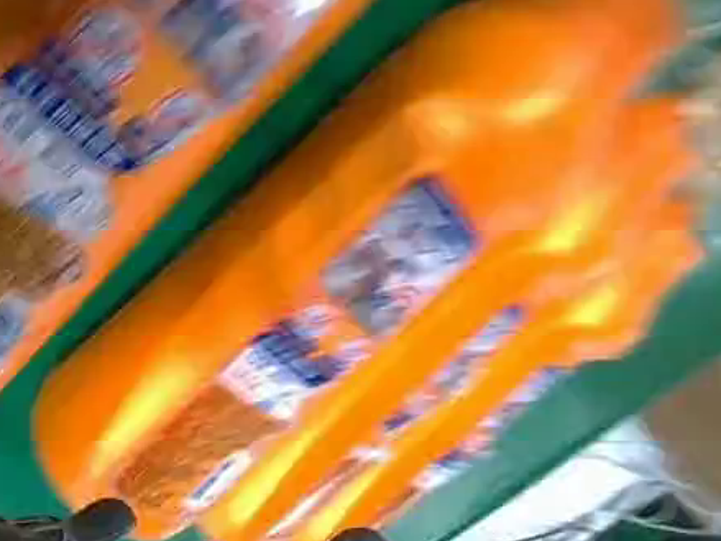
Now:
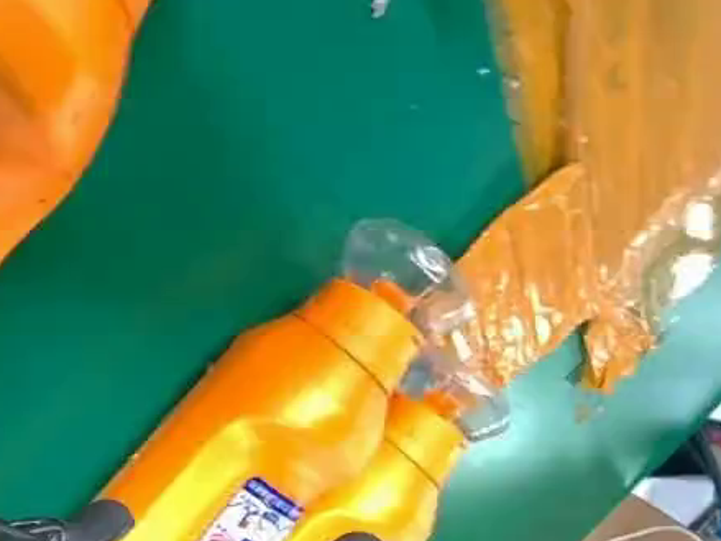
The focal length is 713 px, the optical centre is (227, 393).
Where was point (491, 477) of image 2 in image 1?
[686, 269]
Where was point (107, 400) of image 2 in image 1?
hidden
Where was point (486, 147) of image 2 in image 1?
out of view
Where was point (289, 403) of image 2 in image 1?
[542, 223]
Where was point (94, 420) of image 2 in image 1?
hidden
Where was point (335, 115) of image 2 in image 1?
out of view
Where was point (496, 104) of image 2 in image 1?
out of view
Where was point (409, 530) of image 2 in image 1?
[616, 333]
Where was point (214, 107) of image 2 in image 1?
out of view
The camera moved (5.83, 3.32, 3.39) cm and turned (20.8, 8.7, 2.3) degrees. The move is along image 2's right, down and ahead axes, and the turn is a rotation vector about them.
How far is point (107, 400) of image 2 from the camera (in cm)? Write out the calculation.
In image 1: hidden, so can't triangulate
Depth ~ 30.8 cm
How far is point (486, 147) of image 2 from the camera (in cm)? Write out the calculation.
In image 1: out of view, so can't triangulate
Depth ~ 35.4 cm
